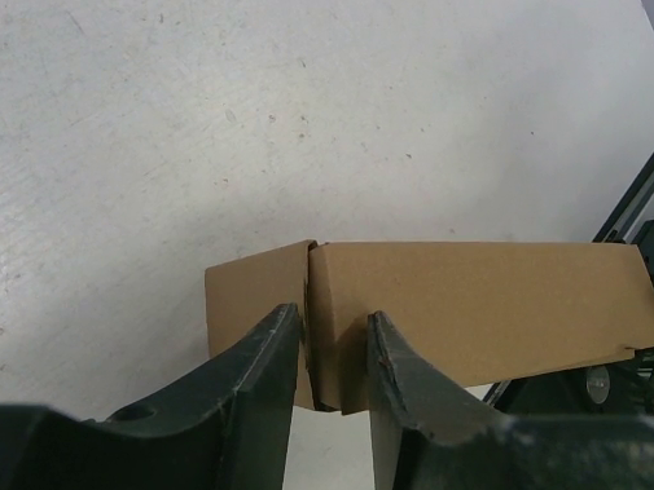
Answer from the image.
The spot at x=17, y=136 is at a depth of 19.5 centimetres.
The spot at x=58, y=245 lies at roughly 19.7 centimetres from the camera.
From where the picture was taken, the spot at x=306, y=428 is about 24.0 centimetres away.
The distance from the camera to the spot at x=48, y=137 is 20.1 centimetres.
